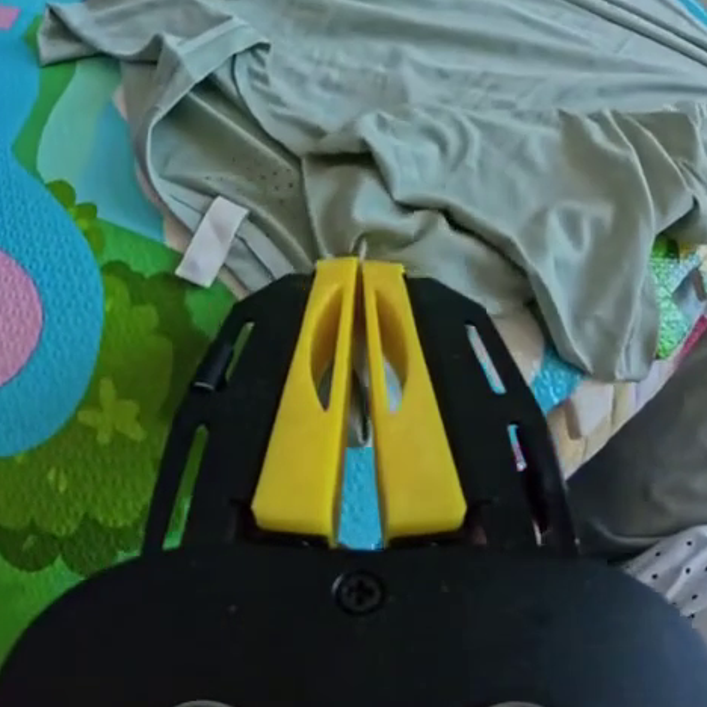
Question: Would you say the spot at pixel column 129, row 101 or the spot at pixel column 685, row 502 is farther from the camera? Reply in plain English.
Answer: The spot at pixel column 685, row 502, it's more distant.

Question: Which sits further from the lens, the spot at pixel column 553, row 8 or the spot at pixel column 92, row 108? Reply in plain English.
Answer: It would be the spot at pixel column 553, row 8.

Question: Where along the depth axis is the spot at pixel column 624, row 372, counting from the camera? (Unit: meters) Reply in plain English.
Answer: Close to 0.257 m.

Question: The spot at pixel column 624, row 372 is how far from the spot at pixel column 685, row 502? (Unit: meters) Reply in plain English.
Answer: 0.327 m or so.

